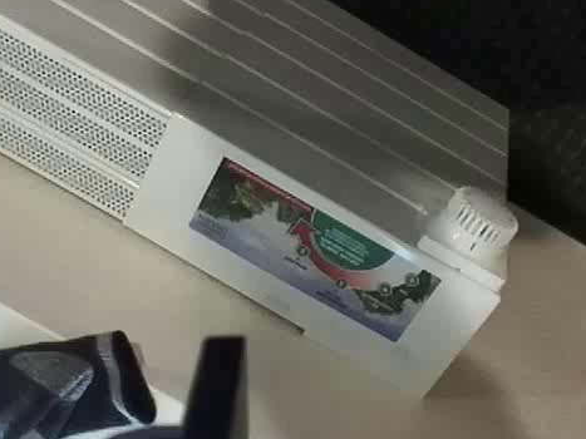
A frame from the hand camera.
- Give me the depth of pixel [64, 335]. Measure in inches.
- 24.9 in, roughly.
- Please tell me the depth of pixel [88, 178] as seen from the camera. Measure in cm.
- Estimated at 76.9 cm.
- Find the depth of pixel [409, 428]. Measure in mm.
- Depth: 753 mm.
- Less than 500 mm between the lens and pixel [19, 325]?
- no
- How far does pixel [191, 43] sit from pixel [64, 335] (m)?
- My estimate is 0.317 m.
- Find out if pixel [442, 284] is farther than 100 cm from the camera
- no
